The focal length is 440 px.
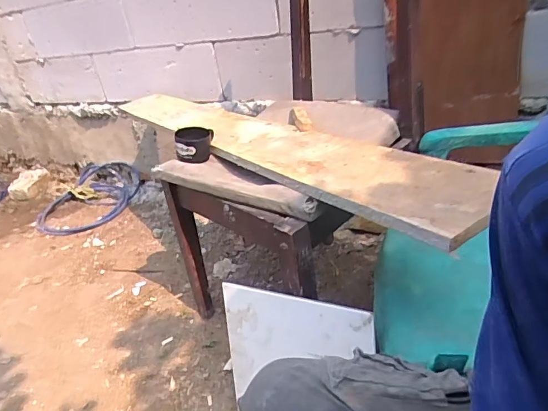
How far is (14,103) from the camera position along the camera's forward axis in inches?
71.67

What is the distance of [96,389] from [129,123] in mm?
989

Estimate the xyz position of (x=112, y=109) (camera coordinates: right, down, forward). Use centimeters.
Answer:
(-61.4, -36.7, 163.8)

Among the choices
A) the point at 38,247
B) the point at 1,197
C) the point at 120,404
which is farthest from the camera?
the point at 1,197

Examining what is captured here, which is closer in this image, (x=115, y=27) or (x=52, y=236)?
(x=115, y=27)

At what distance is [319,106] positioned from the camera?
1049mm

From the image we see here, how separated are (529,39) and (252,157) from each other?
2.104 ft

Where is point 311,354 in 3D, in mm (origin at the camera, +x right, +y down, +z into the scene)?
(62, 252, 755)

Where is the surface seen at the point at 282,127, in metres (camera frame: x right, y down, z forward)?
(0.017, -0.169, 0.962)

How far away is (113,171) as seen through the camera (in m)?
1.81

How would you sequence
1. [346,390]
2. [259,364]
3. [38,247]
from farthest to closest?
[38,247] > [259,364] > [346,390]

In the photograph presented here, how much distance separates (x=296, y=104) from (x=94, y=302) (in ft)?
2.67

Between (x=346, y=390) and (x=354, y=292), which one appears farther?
(x=354, y=292)

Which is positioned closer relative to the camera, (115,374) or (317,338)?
(317,338)

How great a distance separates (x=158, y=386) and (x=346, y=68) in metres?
0.94

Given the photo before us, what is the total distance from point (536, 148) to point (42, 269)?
151.5 centimetres

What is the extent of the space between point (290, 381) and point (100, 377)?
0.70 m

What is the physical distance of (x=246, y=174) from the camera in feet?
2.82

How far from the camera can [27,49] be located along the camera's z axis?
1553 millimetres

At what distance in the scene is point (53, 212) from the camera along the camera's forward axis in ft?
5.83

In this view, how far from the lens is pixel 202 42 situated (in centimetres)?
131.8

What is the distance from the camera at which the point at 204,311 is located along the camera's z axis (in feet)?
3.71

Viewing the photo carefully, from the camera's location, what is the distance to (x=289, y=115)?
1019mm
